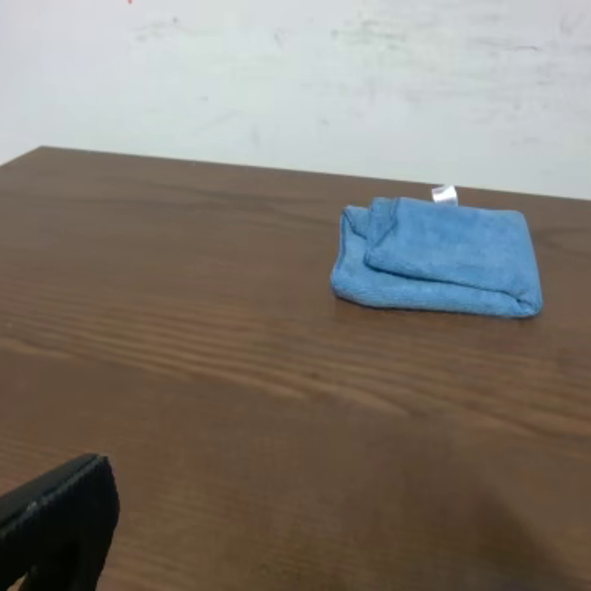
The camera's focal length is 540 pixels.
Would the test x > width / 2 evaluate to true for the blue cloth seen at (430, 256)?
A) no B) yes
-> B
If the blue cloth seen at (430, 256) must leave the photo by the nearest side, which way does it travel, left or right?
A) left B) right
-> B
